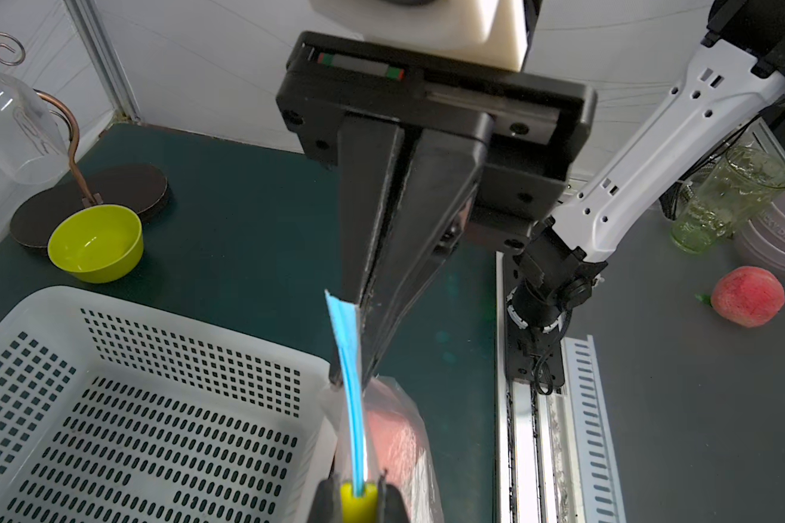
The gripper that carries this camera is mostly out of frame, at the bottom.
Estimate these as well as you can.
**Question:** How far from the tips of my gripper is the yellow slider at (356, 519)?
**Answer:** 0.4 inches.

